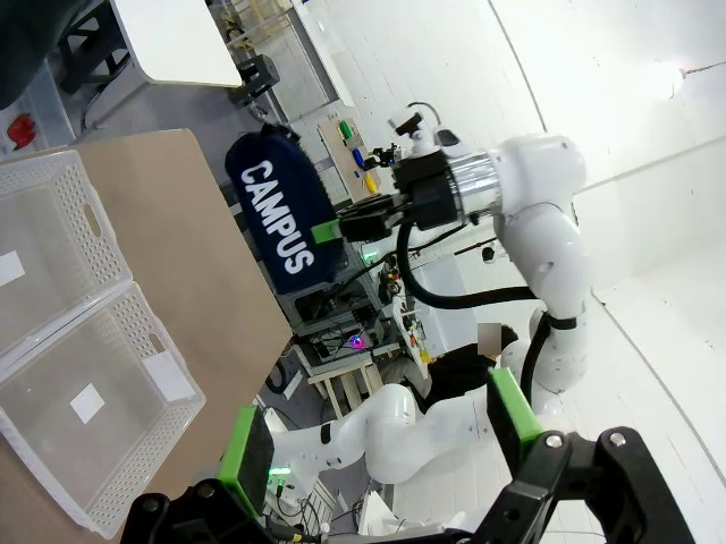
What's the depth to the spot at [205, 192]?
about 89.9 cm
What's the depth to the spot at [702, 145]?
about 340.2 cm
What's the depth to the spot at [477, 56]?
about 354.5 cm
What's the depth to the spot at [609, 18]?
about 311.0 cm
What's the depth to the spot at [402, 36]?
about 356.8 cm
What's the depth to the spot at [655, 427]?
about 228.6 cm
